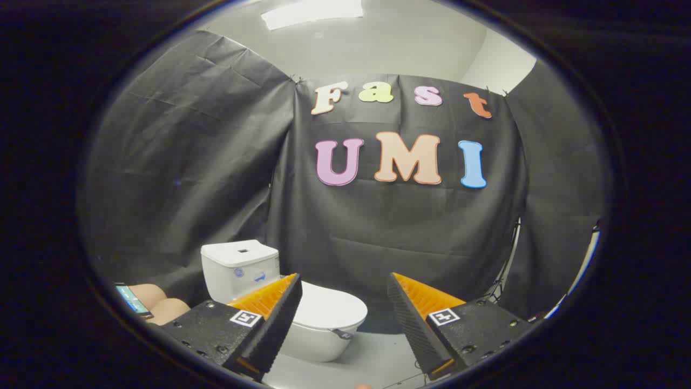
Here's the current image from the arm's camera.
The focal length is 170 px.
farther from camera (the point at <241, 269> vs the point at <378, 194>) = The point at <378, 194>
camera depth of the point at <316, 216> = 890 mm
the point at <390, 183> depth (from camera) = 840 mm
the point at <333, 257> depth (from camera) = 818 mm
real distance the point at <316, 216> to the point at <237, 109> = 903 mm
the point at <237, 109> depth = 755 mm
Euclidean the point at <378, 194>–the point at <258, 228> = 686 mm
